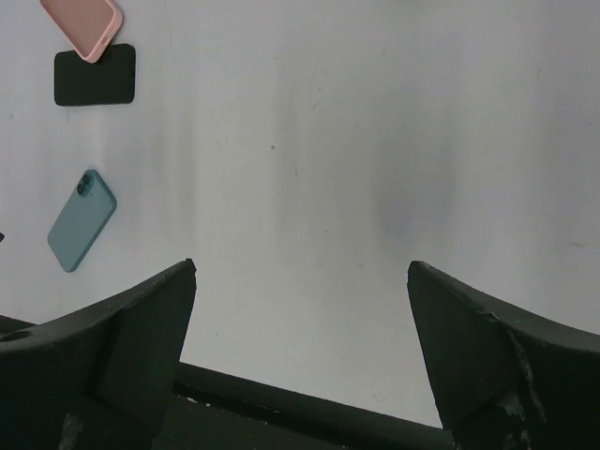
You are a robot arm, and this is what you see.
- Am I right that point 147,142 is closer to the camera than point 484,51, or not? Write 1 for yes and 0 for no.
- 0
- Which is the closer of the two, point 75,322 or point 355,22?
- point 75,322
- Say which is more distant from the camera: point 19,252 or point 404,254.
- point 19,252
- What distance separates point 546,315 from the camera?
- ~0.271 metres
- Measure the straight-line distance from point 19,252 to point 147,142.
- ~0.331 metres
